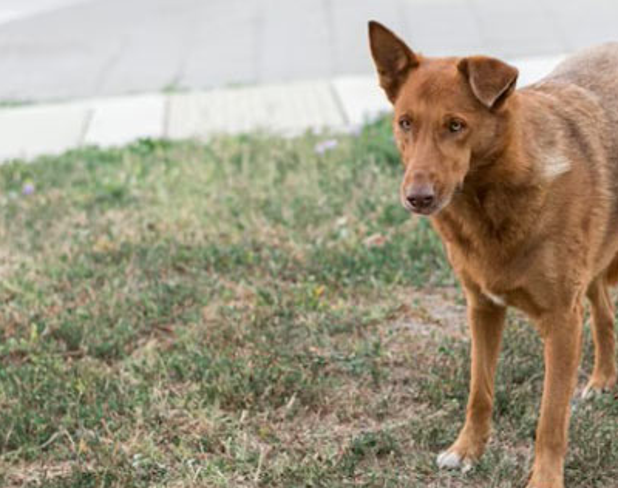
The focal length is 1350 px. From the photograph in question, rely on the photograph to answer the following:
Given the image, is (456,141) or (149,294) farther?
(149,294)

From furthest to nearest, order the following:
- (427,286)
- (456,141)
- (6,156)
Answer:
(6,156)
(427,286)
(456,141)

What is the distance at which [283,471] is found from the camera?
4.33 meters

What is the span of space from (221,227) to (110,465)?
2.29 m

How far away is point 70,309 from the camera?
5.67 meters

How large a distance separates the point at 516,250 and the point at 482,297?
11.8 inches

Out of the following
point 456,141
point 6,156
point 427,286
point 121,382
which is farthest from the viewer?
point 6,156

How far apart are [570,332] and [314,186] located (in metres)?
2.91

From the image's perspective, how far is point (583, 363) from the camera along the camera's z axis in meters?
5.30

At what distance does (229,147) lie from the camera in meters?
7.78

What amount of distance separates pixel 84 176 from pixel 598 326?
11.3 ft

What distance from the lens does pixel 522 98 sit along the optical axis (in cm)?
433

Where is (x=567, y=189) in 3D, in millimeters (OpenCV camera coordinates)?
(815, -173, 4230)

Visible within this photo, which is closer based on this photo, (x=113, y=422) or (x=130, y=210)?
(x=113, y=422)

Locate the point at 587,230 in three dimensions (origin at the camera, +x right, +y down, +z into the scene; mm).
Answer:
(895, -43, 4302)

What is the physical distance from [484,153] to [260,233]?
2.49 m

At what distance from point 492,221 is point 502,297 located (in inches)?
10.6

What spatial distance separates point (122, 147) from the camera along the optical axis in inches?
318

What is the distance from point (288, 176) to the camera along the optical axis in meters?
7.20

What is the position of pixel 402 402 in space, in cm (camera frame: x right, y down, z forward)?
(34, 58, 494)

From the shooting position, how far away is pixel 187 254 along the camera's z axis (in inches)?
244

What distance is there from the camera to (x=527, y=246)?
4162mm
